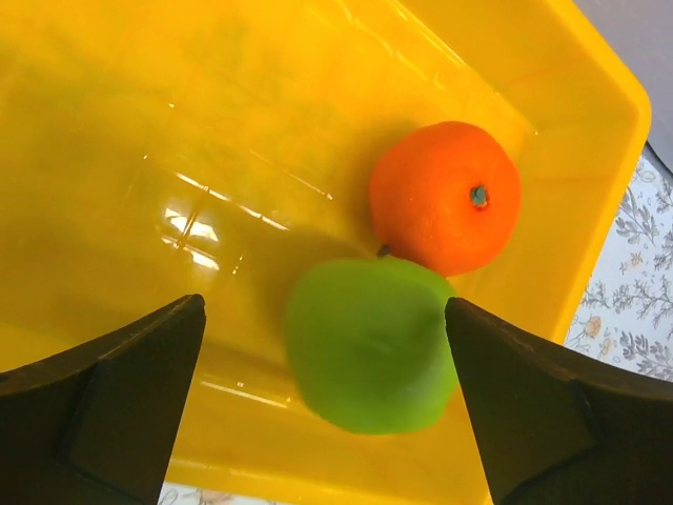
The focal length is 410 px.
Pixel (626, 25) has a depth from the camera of 24.5 centimeters.
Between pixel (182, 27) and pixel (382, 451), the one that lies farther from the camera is pixel (382, 451).
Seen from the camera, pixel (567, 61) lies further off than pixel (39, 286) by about 4.3 centimeters.
